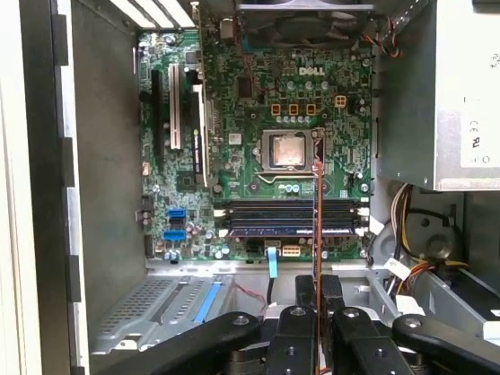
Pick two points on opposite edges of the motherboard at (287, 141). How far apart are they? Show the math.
Real span ≈ 24.2 cm
Opposite edges: (142, 141), (370, 141)
Span in the image = 370 - 142 = 228 px
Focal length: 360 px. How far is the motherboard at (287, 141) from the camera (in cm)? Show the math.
Depth = focal length × real span / span in the image = 360 × 24.2 / 228 = 38.2 cm
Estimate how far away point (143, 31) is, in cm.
36.6
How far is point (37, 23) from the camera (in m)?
0.21
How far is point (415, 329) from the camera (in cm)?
10.2
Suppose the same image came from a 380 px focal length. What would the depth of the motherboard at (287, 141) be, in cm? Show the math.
Depth = focal length × real span / span in the image = 380 × 24.2 / 228 = 40.3 cm
